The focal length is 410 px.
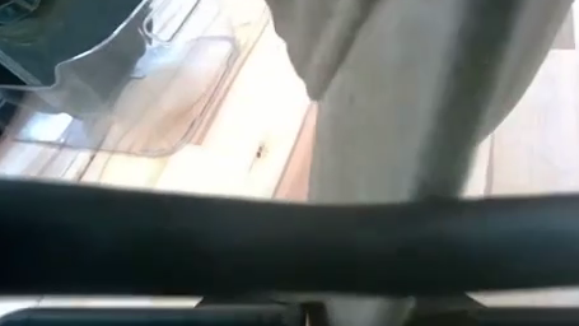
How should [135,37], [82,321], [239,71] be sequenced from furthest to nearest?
[239,71], [135,37], [82,321]

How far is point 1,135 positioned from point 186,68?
0.689 feet

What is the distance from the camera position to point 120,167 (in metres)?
0.334

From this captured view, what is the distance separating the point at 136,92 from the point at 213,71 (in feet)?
0.266

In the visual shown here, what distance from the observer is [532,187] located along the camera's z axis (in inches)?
8.88

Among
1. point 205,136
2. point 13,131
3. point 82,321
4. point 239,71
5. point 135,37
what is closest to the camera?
point 82,321

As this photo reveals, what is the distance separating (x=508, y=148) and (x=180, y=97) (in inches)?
10.33

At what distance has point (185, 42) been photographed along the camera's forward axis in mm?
423

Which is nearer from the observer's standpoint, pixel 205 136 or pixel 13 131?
pixel 205 136

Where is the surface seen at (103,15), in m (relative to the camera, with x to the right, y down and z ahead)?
(-0.172, -0.136, 0.372)

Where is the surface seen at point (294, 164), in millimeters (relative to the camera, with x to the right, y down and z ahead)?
(3, 1, 283)

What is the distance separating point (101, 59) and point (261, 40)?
16.1 cm

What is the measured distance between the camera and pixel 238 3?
0.440 m

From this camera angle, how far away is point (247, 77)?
35.7 cm

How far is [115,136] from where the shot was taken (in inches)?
14.11

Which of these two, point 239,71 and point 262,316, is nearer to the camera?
point 262,316

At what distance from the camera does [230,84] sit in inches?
14.08

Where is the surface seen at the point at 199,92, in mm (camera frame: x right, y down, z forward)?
(-80, -63, 363)

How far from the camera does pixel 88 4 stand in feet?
1.186

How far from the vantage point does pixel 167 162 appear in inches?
12.64

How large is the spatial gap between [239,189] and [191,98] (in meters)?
0.119

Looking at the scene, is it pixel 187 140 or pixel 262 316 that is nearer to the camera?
pixel 262 316

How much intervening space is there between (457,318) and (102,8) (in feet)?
1.346
